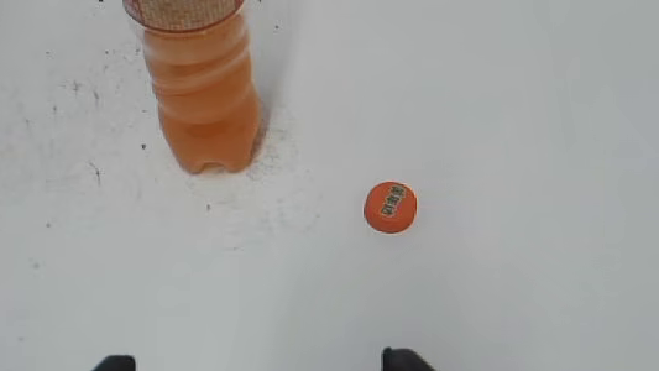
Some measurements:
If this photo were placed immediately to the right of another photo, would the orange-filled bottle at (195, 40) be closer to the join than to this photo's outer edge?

Yes.

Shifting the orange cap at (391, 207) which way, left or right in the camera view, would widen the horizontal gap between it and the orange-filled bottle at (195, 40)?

Right.

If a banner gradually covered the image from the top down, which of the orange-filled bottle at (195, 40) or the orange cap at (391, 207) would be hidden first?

The orange-filled bottle.

